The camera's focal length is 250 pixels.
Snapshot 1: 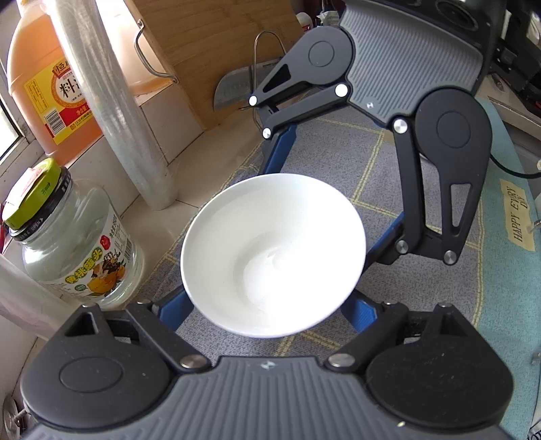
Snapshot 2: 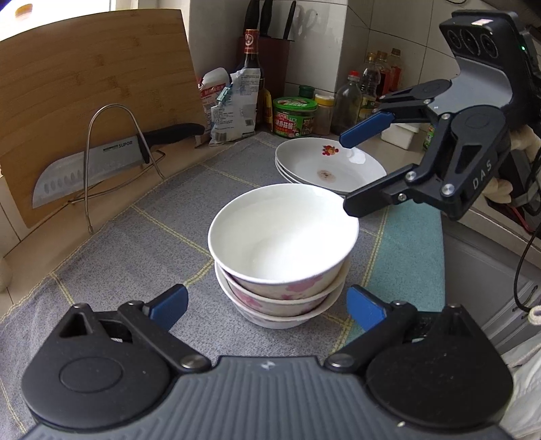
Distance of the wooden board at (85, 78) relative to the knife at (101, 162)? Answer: 4.9 in.
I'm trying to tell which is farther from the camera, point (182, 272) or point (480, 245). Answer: Point (480, 245).
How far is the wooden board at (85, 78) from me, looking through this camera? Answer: 8.8 in.
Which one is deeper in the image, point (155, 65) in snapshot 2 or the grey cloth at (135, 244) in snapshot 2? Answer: Point (155, 65) in snapshot 2.
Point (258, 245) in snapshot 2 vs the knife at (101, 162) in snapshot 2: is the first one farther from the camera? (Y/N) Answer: N.
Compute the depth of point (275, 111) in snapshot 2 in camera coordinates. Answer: 20.8 in.
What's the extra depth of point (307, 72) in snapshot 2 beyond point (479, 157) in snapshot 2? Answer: 18.7 in.
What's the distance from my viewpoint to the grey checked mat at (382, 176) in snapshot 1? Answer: 10.9 in.
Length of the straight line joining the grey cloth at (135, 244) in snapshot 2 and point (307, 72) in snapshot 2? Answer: 22.9 in.
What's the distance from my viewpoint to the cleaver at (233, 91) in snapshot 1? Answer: 12.1 in.
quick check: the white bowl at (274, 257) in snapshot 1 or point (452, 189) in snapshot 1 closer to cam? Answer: The white bowl at (274, 257) in snapshot 1.
